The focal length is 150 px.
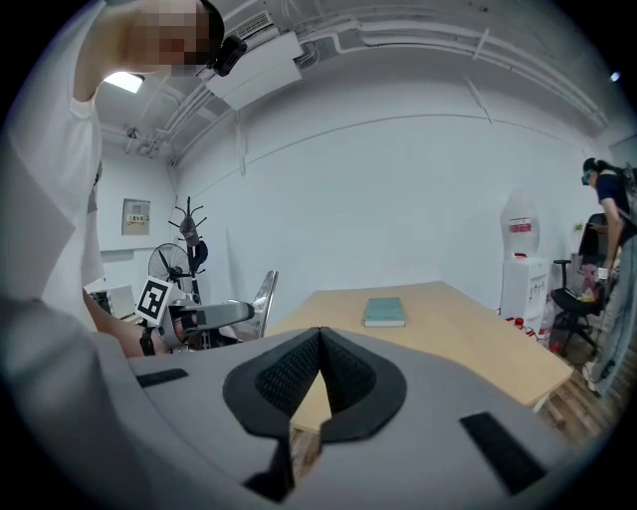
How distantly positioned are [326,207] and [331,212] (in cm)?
6.1

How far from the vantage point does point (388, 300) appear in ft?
2.417

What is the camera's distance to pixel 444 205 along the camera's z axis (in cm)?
91.7

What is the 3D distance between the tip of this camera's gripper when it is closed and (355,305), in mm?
800

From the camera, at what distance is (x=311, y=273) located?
1283mm

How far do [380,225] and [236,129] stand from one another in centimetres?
201.6

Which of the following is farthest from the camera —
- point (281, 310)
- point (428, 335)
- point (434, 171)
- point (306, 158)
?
point (281, 310)

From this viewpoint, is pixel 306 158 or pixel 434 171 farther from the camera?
pixel 306 158

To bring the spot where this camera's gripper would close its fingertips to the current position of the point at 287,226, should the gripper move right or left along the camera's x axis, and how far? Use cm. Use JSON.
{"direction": "left", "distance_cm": 29.3}

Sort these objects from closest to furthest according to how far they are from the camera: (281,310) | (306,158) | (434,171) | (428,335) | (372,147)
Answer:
(428,335) → (434,171) → (372,147) → (306,158) → (281,310)

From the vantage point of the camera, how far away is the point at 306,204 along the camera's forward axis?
1.261 metres

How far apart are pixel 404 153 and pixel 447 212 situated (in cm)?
56.8

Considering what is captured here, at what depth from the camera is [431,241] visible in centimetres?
96.8

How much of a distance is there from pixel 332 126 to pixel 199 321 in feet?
5.320

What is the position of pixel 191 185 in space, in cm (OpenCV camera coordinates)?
(-206.5, -106.6, 185.7)

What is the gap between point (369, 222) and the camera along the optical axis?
1.106 meters

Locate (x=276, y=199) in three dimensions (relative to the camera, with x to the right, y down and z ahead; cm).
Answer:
(-41.9, -49.9, 135.5)

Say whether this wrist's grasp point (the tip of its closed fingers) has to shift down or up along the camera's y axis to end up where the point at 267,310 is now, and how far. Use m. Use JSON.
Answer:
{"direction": "down", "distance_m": 0.039}

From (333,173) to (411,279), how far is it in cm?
104.6

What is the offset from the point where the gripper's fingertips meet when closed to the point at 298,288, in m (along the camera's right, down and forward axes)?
(-0.195, 0.276, 1.228)

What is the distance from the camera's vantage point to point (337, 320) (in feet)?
2.258

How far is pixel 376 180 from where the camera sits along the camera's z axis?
3.504 feet

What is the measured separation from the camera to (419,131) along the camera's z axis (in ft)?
3.011

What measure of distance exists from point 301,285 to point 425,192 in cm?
127.6

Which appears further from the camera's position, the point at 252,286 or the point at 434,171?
the point at 252,286

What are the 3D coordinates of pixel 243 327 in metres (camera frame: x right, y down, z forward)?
(-0.124, 0.122, 0.213)
